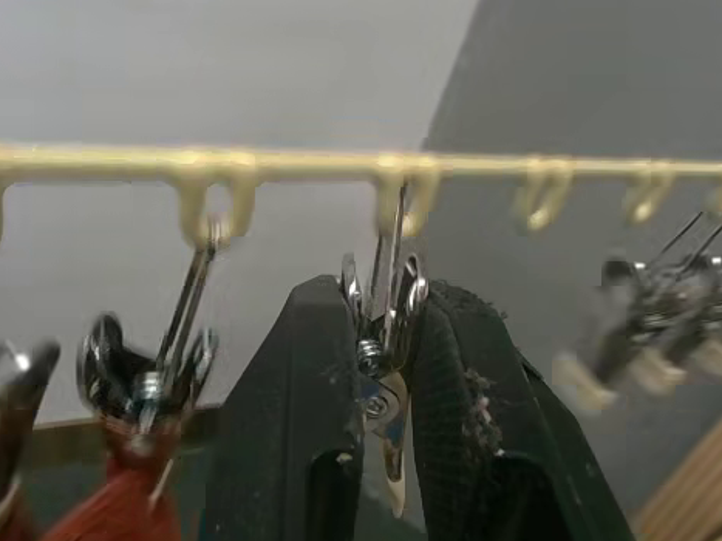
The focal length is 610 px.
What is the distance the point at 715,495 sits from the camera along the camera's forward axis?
0.475m

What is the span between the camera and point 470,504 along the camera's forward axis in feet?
0.217

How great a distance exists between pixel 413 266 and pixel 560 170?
0.185 feet

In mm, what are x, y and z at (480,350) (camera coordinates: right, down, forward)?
(15, 10, 78)

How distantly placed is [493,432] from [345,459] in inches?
0.65

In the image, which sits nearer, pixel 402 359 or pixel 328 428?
pixel 328 428

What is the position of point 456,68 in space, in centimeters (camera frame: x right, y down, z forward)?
(14.6, -30.7, 93.0)

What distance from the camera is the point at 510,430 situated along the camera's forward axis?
2.62 inches

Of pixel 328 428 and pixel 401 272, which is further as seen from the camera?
pixel 401 272

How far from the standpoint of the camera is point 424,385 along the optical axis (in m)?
0.083

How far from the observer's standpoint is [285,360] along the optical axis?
0.242 feet

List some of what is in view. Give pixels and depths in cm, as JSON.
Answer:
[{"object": "metal clip", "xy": [384, 353], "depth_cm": 9.3}]

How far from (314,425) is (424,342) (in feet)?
0.095

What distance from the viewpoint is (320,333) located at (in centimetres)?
7.9

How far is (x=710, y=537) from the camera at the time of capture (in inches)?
17.70

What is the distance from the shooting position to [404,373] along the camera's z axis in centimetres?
9.5
